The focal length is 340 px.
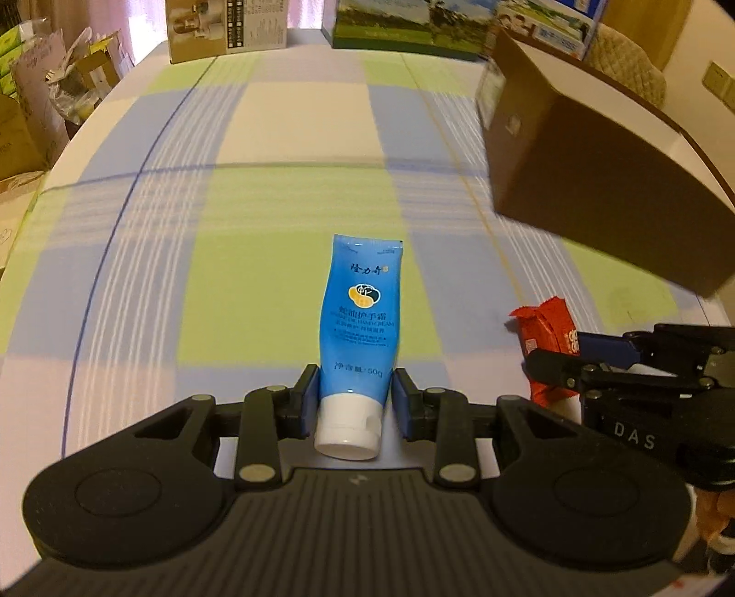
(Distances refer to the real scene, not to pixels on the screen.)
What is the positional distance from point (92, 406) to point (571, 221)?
0.37 metres

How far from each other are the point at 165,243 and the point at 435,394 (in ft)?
0.65

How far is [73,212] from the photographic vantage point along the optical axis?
0.21m

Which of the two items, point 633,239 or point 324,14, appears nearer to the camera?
point 633,239

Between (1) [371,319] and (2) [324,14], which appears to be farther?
(2) [324,14]

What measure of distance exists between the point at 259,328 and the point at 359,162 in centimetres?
16.8

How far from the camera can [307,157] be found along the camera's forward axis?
0.891 feet

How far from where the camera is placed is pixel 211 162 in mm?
256

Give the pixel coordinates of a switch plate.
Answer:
[718,83]

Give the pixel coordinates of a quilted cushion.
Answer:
[630, 60]

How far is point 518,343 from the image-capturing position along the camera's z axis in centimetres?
19.9

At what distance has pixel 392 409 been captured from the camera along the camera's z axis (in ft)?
0.53

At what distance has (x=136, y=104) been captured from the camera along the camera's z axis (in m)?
0.30

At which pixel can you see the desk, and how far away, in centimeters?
(285, 138), 28.4 centimeters

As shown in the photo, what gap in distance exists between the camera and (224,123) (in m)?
0.29

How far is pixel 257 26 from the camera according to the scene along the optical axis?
37.4 centimetres

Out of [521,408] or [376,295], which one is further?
[376,295]

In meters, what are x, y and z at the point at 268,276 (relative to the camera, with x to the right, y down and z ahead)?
(-0.054, -0.010, 0.203)

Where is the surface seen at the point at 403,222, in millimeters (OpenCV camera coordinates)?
(32, -51, 243)

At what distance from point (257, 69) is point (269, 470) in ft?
1.53
